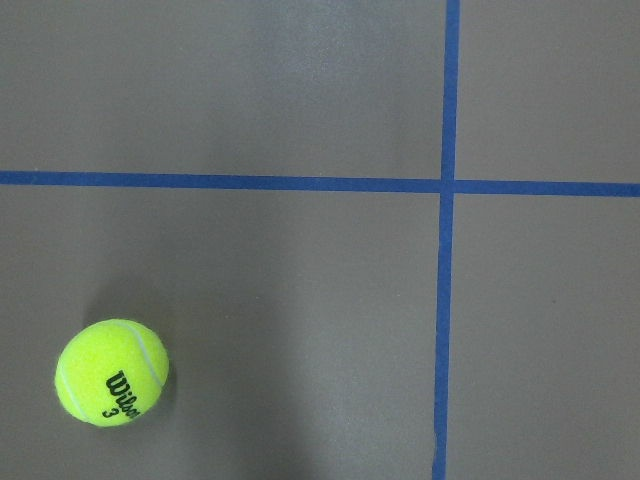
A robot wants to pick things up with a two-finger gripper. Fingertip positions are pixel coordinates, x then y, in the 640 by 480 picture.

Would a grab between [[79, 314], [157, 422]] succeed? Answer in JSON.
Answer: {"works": true}

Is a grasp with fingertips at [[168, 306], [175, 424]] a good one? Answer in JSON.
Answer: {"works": false, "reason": "slips"}

